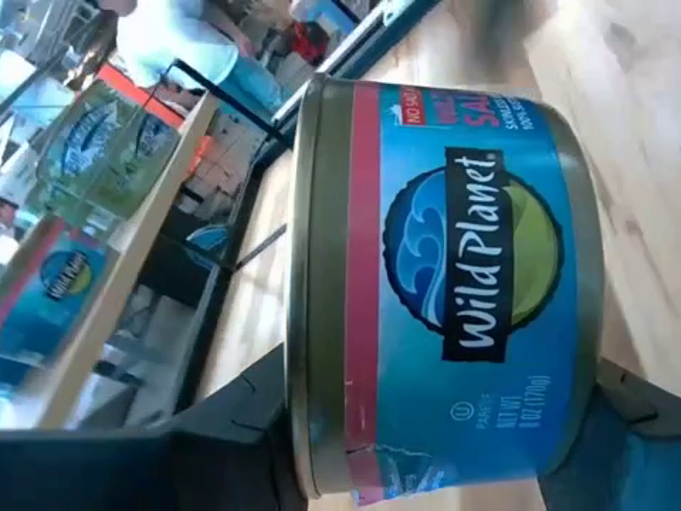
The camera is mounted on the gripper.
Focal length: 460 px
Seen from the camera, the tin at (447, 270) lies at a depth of 6cm.
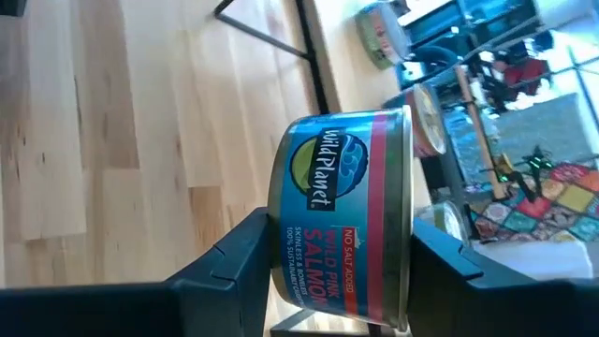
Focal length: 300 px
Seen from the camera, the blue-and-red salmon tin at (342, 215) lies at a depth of 9cm.
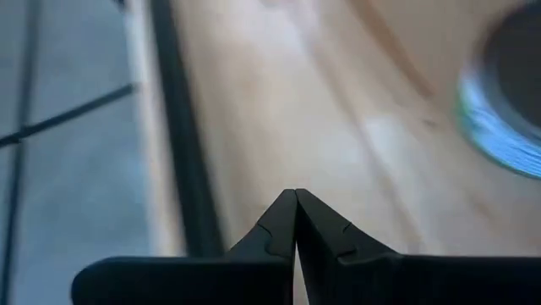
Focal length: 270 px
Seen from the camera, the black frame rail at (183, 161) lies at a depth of 17cm.
